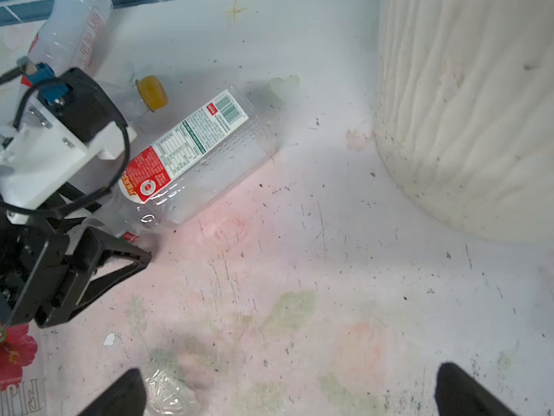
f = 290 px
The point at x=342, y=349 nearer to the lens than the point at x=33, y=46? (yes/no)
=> Yes
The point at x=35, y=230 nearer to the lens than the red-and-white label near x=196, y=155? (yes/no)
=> Yes
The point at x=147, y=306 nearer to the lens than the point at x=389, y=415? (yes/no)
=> No
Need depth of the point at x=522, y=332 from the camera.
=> ~21.6 centimeters
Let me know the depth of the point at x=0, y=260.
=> ~19.1 centimeters
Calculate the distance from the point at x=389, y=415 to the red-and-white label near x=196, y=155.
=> ~24.1 centimeters
